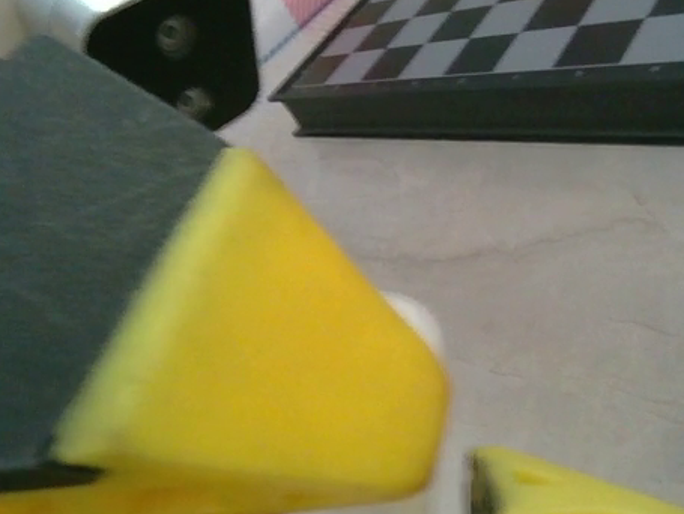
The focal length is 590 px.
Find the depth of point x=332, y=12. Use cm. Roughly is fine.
71 cm from the camera.
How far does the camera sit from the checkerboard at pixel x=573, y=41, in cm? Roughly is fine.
34 cm or so.
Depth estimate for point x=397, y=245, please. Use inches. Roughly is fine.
That's 14 in.
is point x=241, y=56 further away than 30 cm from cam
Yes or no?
No
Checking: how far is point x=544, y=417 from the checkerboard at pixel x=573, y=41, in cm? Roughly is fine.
Roughly 22 cm.
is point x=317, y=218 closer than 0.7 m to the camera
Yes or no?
Yes
